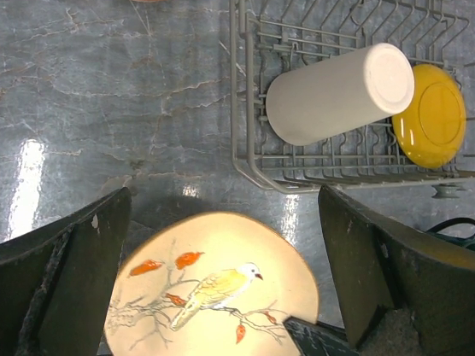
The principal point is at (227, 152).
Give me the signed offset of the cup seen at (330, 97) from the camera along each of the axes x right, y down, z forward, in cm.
(9.1, -4.8, 29.7)
